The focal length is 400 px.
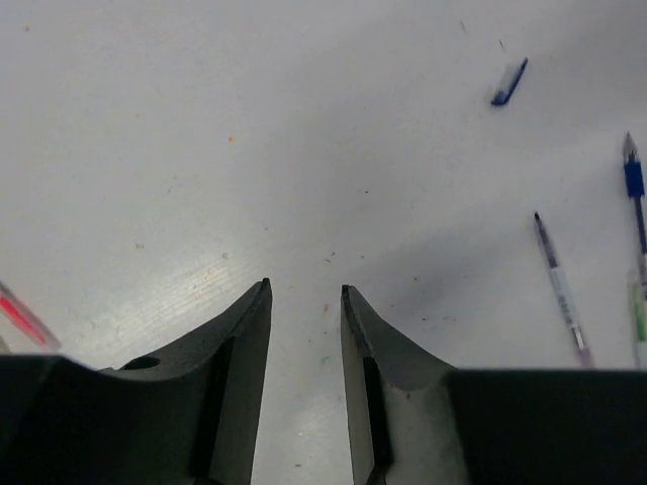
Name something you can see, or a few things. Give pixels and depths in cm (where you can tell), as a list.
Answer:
- dark blue pen cap [510, 83]: 32.7 cm
- green-clear pen [639, 313]
- grey pen [561, 288]: 31.3 cm

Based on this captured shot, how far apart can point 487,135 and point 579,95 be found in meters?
0.090

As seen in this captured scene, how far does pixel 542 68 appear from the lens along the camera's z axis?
33.0 cm

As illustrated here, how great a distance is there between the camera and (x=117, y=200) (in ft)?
0.983

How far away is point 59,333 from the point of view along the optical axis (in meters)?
0.289

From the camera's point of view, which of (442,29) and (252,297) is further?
(442,29)

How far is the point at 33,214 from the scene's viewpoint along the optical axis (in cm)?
29.5

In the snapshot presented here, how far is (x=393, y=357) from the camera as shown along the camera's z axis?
8.3 cm

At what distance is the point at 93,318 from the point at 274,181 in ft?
0.556

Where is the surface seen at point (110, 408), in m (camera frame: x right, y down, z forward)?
(-0.024, 0.019, 0.045)

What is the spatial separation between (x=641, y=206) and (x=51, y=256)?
0.467 metres

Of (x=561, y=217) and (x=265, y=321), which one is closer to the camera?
(x=265, y=321)

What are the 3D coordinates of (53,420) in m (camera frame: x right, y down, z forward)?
(-0.024, 0.016, 0.036)

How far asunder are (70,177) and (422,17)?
0.310 m

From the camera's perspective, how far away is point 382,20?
0.325 metres

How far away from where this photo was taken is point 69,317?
0.952 feet

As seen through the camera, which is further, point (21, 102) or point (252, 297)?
point (21, 102)

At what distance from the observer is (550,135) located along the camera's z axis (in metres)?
0.325
